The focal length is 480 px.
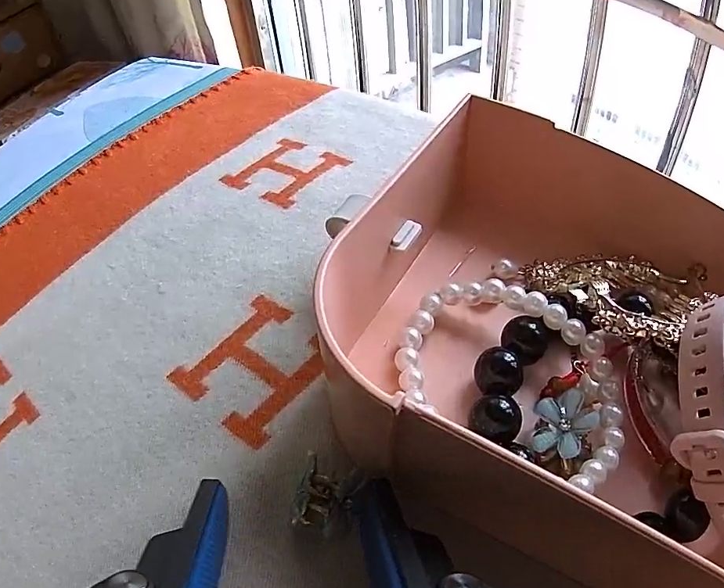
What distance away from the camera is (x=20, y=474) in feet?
0.411

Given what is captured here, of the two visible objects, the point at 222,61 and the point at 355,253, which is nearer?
the point at 355,253

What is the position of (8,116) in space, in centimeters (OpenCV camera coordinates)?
(-55.0, -32.1, 59.2)

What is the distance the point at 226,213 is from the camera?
0.204m

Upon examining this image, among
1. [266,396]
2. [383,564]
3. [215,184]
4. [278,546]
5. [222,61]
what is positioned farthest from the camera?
[222,61]

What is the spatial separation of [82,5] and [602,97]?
849 mm

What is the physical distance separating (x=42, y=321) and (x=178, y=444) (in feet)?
0.303

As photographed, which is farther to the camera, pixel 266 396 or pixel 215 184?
pixel 215 184

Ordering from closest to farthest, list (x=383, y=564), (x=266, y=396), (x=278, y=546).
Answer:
(x=383, y=564)
(x=278, y=546)
(x=266, y=396)

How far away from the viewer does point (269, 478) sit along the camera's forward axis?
128mm

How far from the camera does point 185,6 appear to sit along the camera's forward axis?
0.510m

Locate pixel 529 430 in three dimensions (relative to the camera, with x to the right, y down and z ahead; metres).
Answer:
(0.050, 0.038, 0.130)

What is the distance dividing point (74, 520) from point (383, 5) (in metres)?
0.737

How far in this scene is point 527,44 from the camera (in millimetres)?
518

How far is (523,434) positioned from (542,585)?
0.044m

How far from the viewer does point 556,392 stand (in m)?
0.134

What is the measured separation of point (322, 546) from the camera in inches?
4.52

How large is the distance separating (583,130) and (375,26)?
34.3 cm

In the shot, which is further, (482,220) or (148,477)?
(482,220)

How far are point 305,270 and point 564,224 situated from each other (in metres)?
0.106

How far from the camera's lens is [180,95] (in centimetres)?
30.0

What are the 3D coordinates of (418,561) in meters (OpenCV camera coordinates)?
(0.012, 0.051, 0.082)

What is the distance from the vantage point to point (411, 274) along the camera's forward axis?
6.85 inches
